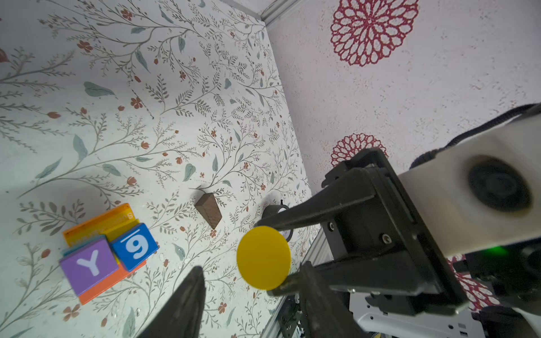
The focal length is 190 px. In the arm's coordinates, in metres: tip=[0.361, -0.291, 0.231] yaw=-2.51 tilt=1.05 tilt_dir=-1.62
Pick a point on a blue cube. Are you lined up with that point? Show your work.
Blue cube: at (134, 247)
Where the gripper would land if lowered vertically: (241, 274)
Offset right in the image ≈ -0.012 m
Offset up in the image ≈ 0.006 m
Image right, in the arm's axes = (cos(yaw), sin(yaw)) = (cos(-2.51), sin(-2.51)) = (-0.807, -0.590)
Image up, in the arm's axes = (-sin(yaw), cos(yaw)) = (0.590, -0.807)
Move = offset right × image right + offset up × image up = -0.012 × (-0.807, -0.590) + 0.006 × (0.590, -0.807) = (0.013, 0.002) m
Goal = tip + move = (0.361, -0.291) + (0.013, 0.002) = (0.374, -0.289) m
Length of the move = √(0.013² + 0.002²) = 0.013 m
Lined up (within 0.02 m)? 0.013 < 0.02, so yes
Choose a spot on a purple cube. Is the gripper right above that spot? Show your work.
Purple cube: at (89, 264)
Where the gripper would land if lowered vertically: (241, 274)
Offset right in the image ≈ -0.042 m
Offset up in the image ≈ -0.004 m
Image right, in the arm's axes = (cos(yaw), sin(yaw)) = (cos(-2.51), sin(-2.51)) = (-0.807, -0.590)
Image up, in the arm's axes = (-sin(yaw), cos(yaw)) = (0.590, -0.807)
Move = offset right × image right + offset up × image up = -0.042 × (-0.807, -0.590) + (-0.004) × (0.590, -0.807) = (0.032, 0.028) m
Goal = tip + move = (0.361, -0.291) + (0.032, 0.028) = (0.393, -0.263) m
Length of the move = √(0.032² + 0.028²) = 0.043 m
Lined up (within 0.02 m)? 0.043 ≥ 0.02, so no
